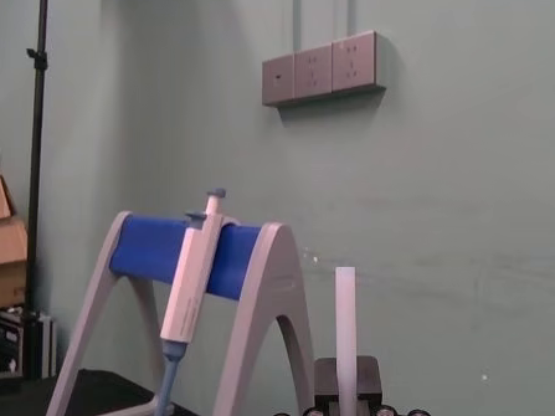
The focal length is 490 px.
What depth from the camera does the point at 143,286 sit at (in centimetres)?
64.5

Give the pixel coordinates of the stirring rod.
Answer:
(345, 318)

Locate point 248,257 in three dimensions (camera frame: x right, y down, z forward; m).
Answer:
(-0.025, 0.045, 0.452)

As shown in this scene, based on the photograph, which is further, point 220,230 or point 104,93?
point 104,93

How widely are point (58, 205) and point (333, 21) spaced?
125.4 cm

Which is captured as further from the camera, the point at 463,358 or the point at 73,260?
the point at 73,260

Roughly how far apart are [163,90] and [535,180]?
95.2cm

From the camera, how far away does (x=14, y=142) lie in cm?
211.8

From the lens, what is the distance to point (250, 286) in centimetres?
41.9

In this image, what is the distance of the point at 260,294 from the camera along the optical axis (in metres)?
0.41

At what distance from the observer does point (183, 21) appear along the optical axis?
47.87 inches

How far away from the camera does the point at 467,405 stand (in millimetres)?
678

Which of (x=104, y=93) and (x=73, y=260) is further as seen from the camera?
(x=73, y=260)

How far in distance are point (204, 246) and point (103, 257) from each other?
0.22 metres

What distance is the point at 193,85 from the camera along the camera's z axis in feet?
3.87

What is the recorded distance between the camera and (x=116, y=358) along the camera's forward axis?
57.04 inches

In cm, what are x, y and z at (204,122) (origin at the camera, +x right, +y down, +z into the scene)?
(-16.7, -19.8, 114.2)

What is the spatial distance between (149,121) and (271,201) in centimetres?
52.1
